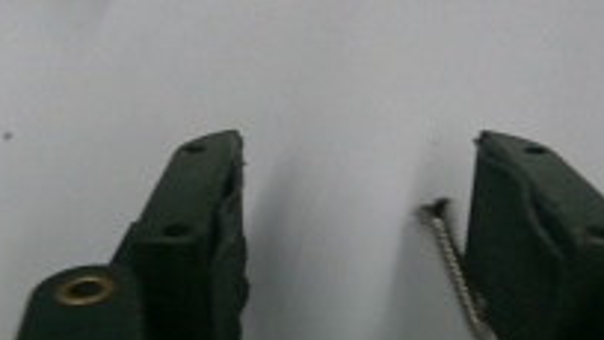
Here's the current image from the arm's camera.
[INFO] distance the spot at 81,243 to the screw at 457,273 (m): 0.064
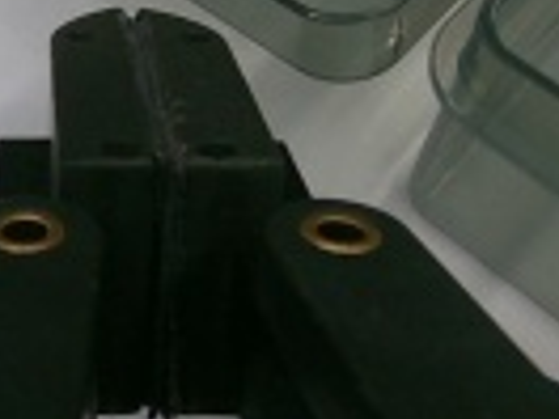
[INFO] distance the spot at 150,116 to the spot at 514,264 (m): 0.046
